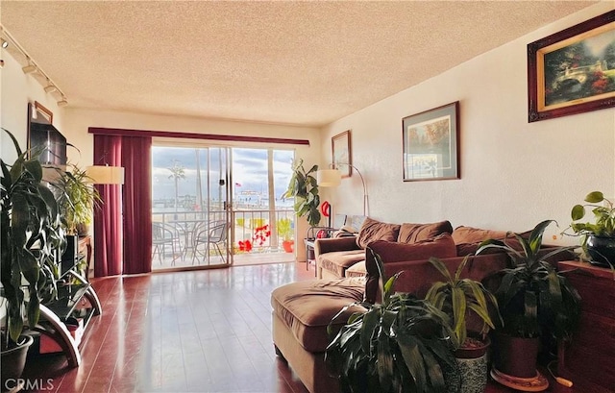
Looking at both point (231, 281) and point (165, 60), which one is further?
point (231, 281)

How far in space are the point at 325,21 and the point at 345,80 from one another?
130 centimetres

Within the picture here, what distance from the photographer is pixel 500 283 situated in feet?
7.27

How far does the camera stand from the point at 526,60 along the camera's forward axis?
2707 mm

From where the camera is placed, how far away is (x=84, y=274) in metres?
3.99

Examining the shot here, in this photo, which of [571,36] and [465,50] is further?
[465,50]

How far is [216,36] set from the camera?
2.63 m

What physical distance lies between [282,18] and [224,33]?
0.50 meters

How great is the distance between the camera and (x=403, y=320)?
1605mm

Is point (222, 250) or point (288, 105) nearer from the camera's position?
point (288, 105)

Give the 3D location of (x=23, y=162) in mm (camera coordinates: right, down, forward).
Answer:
(-1591, -188, 1915)

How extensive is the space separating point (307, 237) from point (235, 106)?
2518 millimetres

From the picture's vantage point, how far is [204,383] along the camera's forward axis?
207cm

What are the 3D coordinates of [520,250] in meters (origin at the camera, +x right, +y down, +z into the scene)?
(1.47, 0.37, 2.37)

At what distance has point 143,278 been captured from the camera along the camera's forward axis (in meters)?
4.84

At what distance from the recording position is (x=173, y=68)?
129 inches

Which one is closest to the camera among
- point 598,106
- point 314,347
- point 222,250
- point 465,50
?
point 314,347

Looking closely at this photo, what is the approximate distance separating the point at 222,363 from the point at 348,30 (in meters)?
2.54

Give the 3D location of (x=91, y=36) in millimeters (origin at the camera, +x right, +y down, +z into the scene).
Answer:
(-1654, -1231, 2621)

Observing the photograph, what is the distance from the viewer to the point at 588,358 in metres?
1.91

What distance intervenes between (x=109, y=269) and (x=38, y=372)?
2909mm

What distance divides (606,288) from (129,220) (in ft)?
17.5

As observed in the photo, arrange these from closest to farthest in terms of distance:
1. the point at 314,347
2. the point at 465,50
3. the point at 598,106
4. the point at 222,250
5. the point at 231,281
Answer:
1. the point at 314,347
2. the point at 598,106
3. the point at 465,50
4. the point at 231,281
5. the point at 222,250
